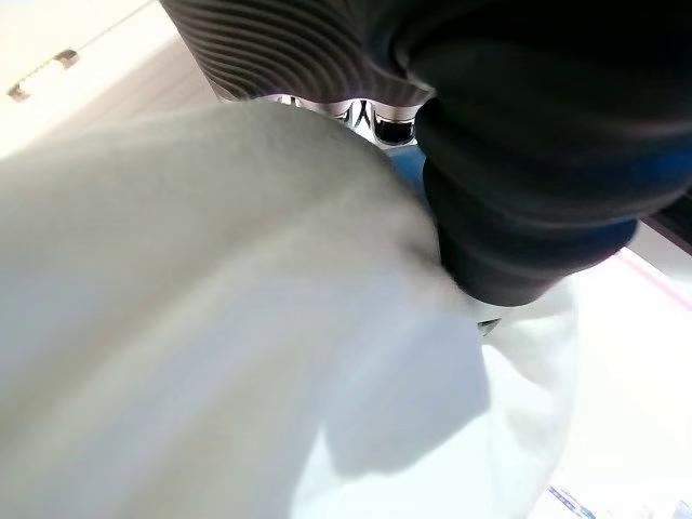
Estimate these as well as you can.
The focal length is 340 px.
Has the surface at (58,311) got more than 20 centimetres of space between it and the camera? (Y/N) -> N
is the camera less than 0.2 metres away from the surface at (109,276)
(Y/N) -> Y
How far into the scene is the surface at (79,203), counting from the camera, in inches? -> It's about 2.9 inches away.
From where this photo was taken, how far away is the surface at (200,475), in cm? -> The surface at (200,475) sits about 6.9 centimetres away.
